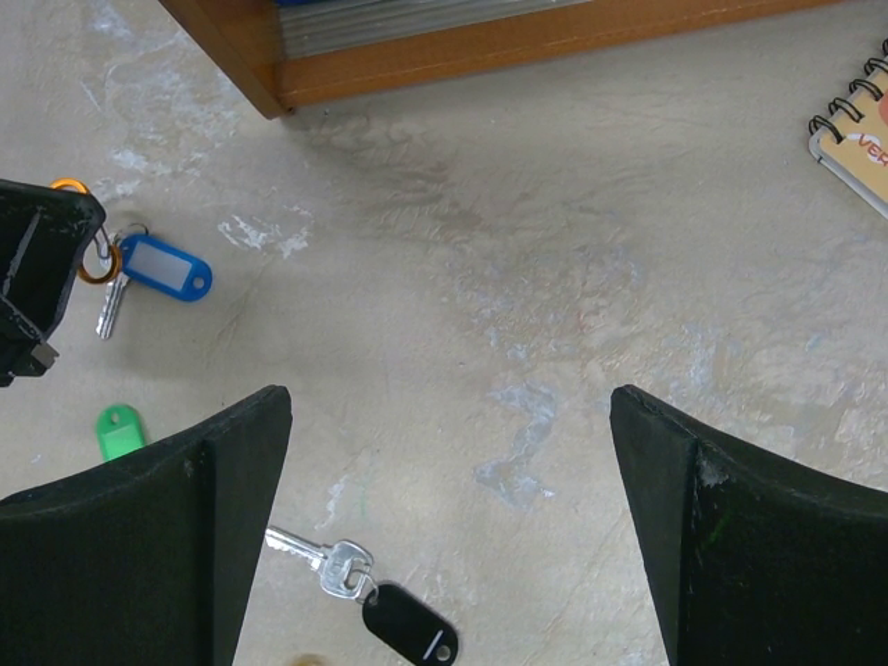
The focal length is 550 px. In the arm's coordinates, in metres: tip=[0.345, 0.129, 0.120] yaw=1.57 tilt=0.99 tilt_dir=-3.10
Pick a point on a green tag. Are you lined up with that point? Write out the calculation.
Green tag: at (118, 429)
Spot straight below the gripper: (468, 395)
Error right in the picture: about -0.171 m
Error up in the picture: about -0.015 m
Picture right, in the arm's axes = (cos(yaw), sin(yaw)) = (cos(1.57), sin(1.57)) = (0.001, 1.000)
Picture up, in the arm's axes = (-sin(yaw), cos(yaw)) = (-1.000, 0.001)
Move = error right * picture right + error up * picture up = -0.171 * (0.001, 1.000) + (-0.015) * (-1.000, 0.001) = (0.015, -0.171) m
New position = tip + move = (0.345, 0.129) + (0.015, -0.171) = (0.360, -0.042) m
Length of the move = sqrt(0.015^2 + (-0.171)^2) = 0.172 m
Lined up (within 0.02 m)? 0.172 >= 0.02, so no
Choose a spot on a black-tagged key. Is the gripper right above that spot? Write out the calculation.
Black-tagged key: at (398, 618)
Spot straight below the gripper: (468, 395)
Error right in the picture: about -0.033 m
Error up in the picture: about -0.101 m
Picture right, in the arm's axes = (cos(yaw), sin(yaw)) = (cos(1.57), sin(1.57)) = (0.001, 1.000)
Picture up, in the arm's axes = (-sin(yaw), cos(yaw)) = (-1.000, 0.001)
Move = error right * picture right + error up * picture up = -0.033 * (0.001, 1.000) + (-0.101) * (-1.000, 0.001) = (0.101, -0.033) m
New position = tip + move = (0.345, 0.129) + (0.101, -0.033) = (0.446, 0.096) m
Length of the move = sqrt(0.101^2 + (-0.033)^2) = 0.106 m
Lined up (within 0.02 m)? 0.106 >= 0.02, so no
